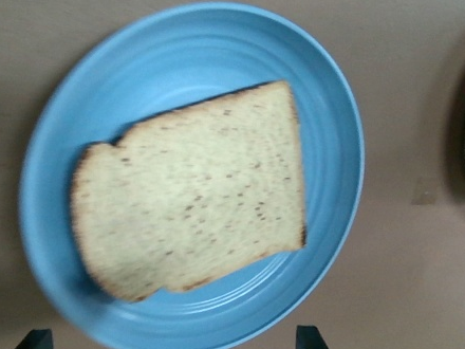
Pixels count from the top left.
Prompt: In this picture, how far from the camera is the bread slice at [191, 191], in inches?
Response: 8.9 in

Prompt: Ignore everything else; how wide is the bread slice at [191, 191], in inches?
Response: 5.5 in

